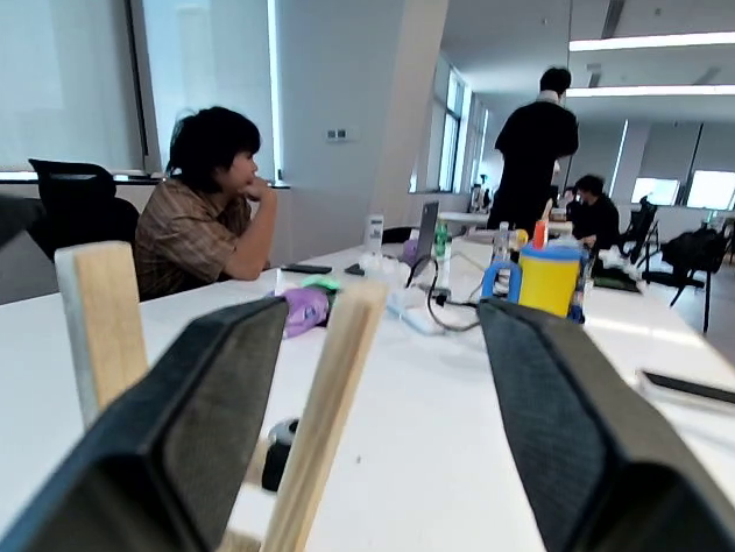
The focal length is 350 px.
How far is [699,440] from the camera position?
16.55 inches

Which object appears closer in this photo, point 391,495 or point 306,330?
point 391,495

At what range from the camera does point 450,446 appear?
390 mm

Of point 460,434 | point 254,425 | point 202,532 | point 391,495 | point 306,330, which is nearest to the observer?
point 202,532

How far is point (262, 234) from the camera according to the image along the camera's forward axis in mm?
1055

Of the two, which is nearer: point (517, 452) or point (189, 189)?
point (517, 452)

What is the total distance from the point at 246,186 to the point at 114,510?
3.765 feet

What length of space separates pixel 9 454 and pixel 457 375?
1.802 feet

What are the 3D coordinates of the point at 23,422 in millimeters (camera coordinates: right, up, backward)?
(-389, -165, -391)

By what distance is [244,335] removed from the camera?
0.240 ft

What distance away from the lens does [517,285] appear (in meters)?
0.530

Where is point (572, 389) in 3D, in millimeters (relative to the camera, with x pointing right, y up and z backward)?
(35, -19, -59)

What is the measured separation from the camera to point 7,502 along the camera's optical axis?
11.41 inches

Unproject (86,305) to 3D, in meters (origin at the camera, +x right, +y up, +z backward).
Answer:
(-0.164, -0.018, -0.209)

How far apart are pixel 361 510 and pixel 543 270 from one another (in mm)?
389

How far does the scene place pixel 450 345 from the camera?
671 millimetres

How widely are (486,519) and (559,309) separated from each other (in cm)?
31.6

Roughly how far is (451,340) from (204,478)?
671 mm

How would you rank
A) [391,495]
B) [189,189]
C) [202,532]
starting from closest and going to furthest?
[202,532] < [391,495] < [189,189]

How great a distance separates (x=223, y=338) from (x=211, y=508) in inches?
1.21

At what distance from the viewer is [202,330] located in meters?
0.070

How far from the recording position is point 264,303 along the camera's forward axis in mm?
88

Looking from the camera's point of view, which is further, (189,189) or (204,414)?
(189,189)
